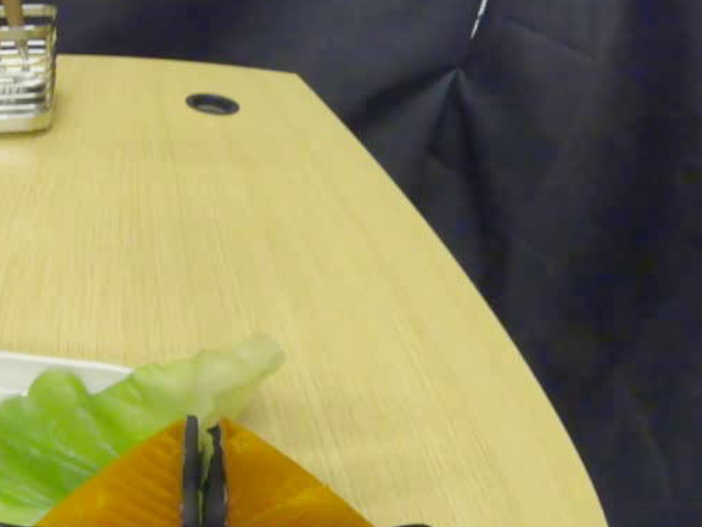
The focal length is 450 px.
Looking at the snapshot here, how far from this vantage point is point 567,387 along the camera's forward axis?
2.272 feet

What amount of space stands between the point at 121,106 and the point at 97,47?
0.29 metres

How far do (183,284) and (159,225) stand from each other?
0.199ft

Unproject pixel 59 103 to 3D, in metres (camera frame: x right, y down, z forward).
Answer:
(-0.285, -0.186, 0.359)

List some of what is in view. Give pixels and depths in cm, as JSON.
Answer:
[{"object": "greens", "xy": [55, 427], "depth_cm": 12.9}]

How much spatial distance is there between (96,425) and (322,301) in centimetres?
15.9

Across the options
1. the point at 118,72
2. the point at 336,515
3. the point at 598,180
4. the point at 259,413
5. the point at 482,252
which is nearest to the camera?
the point at 336,515

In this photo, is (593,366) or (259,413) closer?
(259,413)

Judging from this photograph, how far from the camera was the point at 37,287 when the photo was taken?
19.5 centimetres

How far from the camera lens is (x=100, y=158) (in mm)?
310

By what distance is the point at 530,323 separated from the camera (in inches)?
29.67

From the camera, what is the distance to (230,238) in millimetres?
289

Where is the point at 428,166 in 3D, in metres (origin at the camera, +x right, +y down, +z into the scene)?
(0.166, -0.218, 0.897)

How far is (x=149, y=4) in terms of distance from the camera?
0.53 metres

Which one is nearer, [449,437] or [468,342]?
[449,437]

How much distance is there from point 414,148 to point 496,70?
0.26 metres

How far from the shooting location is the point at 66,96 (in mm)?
377

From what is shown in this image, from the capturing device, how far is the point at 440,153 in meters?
0.87
